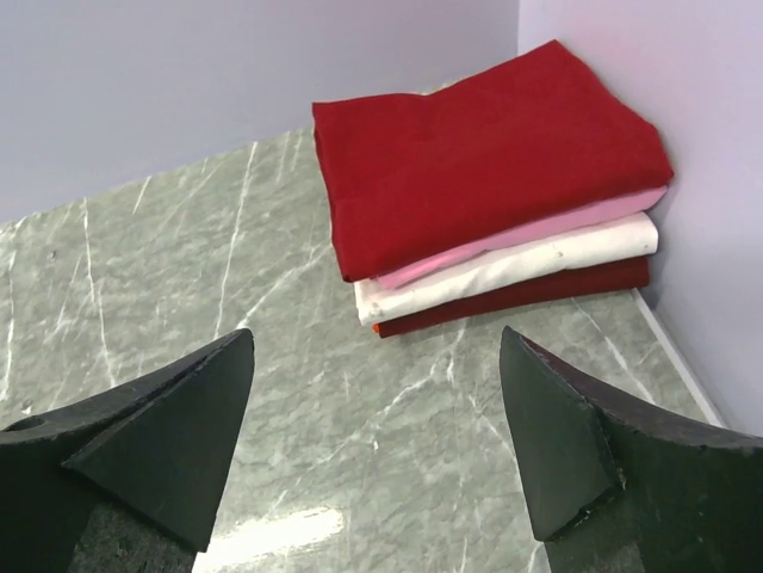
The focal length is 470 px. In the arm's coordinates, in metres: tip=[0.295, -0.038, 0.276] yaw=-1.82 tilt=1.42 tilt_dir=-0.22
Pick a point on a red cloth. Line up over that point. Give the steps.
Red cloth: at (526, 142)
Spot straight below the gripper: (448, 478)
Error right in the image ≈ 0.087 m
Error up in the image ≈ 0.244 m
Image right, in the arm's axes = (cos(yaw), sin(yaw)) = (cos(-1.82), sin(-1.82)) = (-0.247, -0.969)
Image up, in the arm's axes = (-sin(yaw), cos(yaw)) = (0.969, -0.247)
Move = error right * image right + error up * image up = 0.087 * (-0.247, -0.969) + 0.244 * (0.969, -0.247) = (0.215, -0.145) m
New position = tip + move = (0.295, -0.038) + (0.215, -0.145) = (0.510, -0.183) m
Distance to move = sqrt(0.215^2 + (-0.145)^2) = 0.259 m
Lined up already (within 0.02 m)? 0.259 >= 0.02, so no
